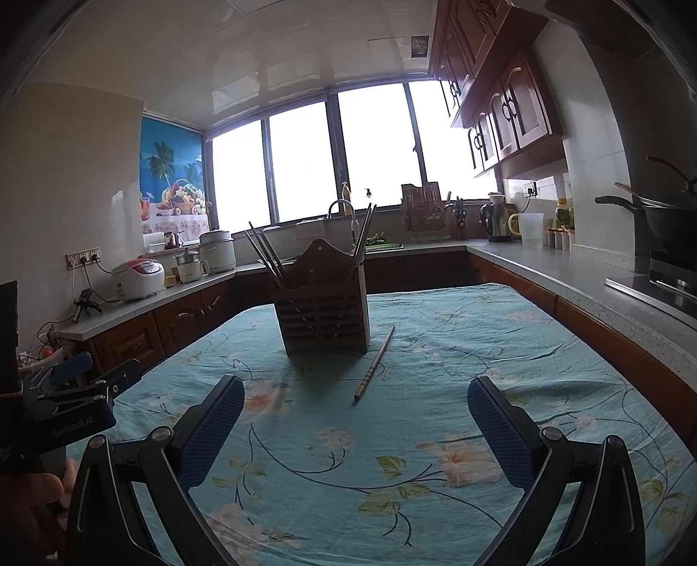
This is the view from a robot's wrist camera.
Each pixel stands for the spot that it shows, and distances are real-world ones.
| point-to-point distance the spot at pixel (575,373)–the spot at pixel (322,450) | 315 millimetres |
| point-to-point distance the spot at pixel (309,138)–the spot at pixel (232,220) | 1063 millimetres |
| distance between the spot at pixel (261,158) and the spot at pixel (343,497) | 2577 millimetres |
| measured depth of the spot at pixel (322,450) | 219 millimetres |
| the spot at pixel (351,417) depth value | 264 millimetres |
| the spot at pixel (343,497) depth | 160 millimetres |
